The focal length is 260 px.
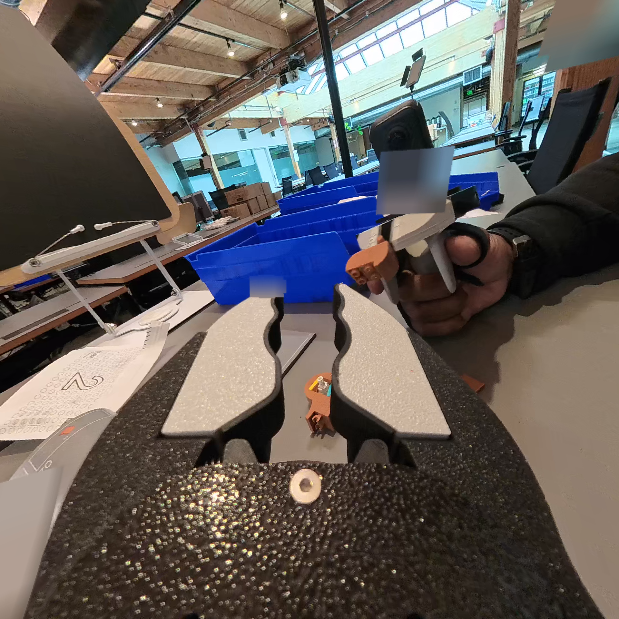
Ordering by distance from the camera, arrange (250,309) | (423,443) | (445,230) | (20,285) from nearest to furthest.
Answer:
(423,443) → (250,309) → (445,230) → (20,285)

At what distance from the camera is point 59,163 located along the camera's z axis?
43.1 centimetres

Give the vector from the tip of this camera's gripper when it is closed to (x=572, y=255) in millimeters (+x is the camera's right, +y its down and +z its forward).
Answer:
(257, -41, 110)

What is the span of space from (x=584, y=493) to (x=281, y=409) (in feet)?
0.545

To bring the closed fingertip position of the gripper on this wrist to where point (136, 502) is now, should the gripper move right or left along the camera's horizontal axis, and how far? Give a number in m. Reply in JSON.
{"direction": "left", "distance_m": 0.033}

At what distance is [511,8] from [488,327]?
18.998 ft

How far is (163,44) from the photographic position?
4227 mm

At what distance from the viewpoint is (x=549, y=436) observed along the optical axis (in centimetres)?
15.5

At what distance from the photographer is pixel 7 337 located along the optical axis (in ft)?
3.929

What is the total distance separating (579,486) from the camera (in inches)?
5.18

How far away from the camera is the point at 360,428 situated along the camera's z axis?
6.9 cm

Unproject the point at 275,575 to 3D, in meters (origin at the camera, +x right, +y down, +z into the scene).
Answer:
(-0.005, 0.040, 0.039)

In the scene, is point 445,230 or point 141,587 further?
point 445,230

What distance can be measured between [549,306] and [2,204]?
710mm

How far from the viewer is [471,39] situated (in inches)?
181.47

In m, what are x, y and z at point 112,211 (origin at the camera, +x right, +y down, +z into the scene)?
(-0.360, -0.178, 0.473)

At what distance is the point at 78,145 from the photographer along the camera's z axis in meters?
0.454

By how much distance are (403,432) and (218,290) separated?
444 millimetres

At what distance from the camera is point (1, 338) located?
4.010 feet

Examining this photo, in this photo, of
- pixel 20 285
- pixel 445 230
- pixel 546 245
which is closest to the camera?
pixel 445 230

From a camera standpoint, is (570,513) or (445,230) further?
(445,230)

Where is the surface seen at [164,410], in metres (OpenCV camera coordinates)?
(-0.037, 0.026, 0.067)

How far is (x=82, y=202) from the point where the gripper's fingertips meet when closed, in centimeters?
52.1

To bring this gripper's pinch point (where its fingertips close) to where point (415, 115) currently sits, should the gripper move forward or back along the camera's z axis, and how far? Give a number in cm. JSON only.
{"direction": "forward", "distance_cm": 6.9}

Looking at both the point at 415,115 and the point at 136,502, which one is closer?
the point at 136,502

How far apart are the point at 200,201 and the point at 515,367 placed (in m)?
3.235

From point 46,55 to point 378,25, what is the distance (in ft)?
20.421
